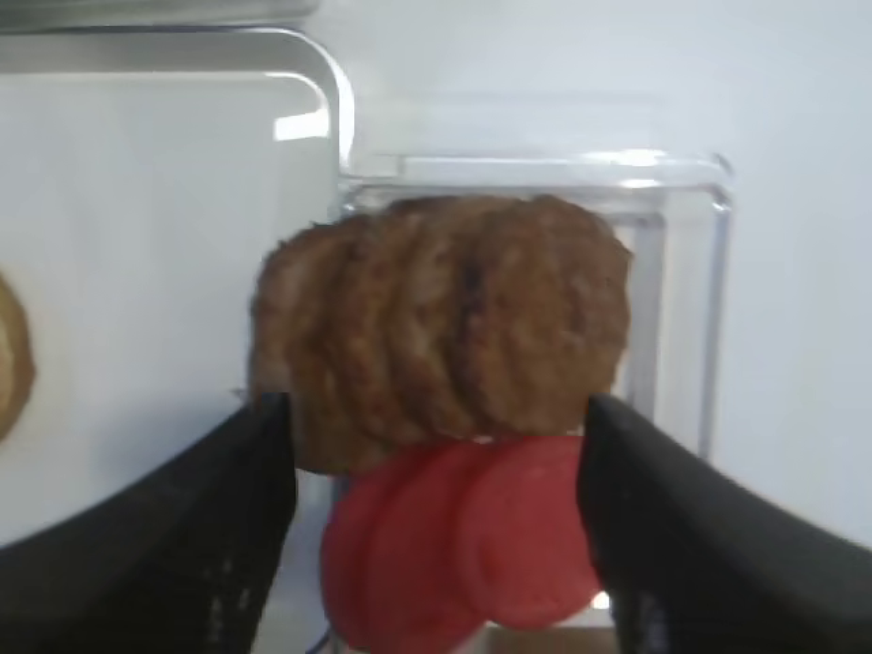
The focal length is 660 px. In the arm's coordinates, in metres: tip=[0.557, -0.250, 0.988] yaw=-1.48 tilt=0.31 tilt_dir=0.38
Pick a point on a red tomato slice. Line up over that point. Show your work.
Red tomato slice: at (525, 571)
Going straight down, the gripper lands at: (460, 363)
Offset right in the picture ≈ 0.024 m
Offset up in the picture ≈ -0.083 m
Picture right, in the arm's axes = (cos(yaw), sin(yaw)) = (cos(-1.48), sin(-1.48)) = (0.091, -0.996)
Picture up, in the arm's axes = (-sin(yaw), cos(yaw)) = (0.996, 0.091)
Move = offset right × picture right + offset up × picture up = 0.024 × (0.091, -0.996) + (-0.083) × (0.996, 0.091) = (-0.080, -0.031) m
Target = tip + move = (0.557, -0.250) + (-0.080, -0.031) = (0.477, -0.281) m
Length of the move = √((-0.080)² + (-0.031)²) = 0.086 m
Lined up to begin with (within 0.02 m)? 0.086 ≥ 0.02, so no
